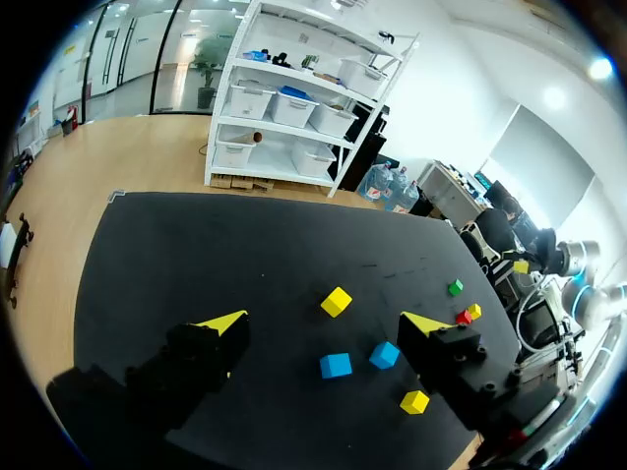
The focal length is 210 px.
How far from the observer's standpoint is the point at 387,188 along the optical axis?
205.9 centimetres

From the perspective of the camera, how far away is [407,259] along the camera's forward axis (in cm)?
48.2

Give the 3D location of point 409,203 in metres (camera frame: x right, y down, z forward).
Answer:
(0.987, -0.334, 1.951)

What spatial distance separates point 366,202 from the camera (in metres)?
2.119

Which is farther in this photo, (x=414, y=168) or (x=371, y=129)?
(x=414, y=168)

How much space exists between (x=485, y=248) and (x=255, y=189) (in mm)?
2114

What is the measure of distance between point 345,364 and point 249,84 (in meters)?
1.537

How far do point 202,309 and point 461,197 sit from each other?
3.159m

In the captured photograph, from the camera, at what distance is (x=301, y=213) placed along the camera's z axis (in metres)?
0.442

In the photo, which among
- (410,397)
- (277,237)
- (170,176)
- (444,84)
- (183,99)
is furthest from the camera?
(183,99)

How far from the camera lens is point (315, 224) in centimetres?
43.4

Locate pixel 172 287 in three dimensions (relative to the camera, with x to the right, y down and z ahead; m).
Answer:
(-0.196, 0.071, 0.232)

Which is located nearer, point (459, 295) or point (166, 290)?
point (166, 290)

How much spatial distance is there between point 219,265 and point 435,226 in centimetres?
76.0

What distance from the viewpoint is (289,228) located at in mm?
397

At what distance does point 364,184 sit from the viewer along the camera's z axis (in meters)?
2.109

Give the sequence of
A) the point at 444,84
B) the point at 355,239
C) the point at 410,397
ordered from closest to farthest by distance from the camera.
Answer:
the point at 410,397 < the point at 355,239 < the point at 444,84

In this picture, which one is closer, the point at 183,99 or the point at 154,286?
the point at 154,286

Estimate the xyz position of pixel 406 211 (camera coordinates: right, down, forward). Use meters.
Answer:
(0.977, -0.250, 2.034)

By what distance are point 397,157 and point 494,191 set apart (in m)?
1.491

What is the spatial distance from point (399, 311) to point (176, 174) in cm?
174.0

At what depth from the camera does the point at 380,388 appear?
23.6cm

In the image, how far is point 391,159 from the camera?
2.255 metres
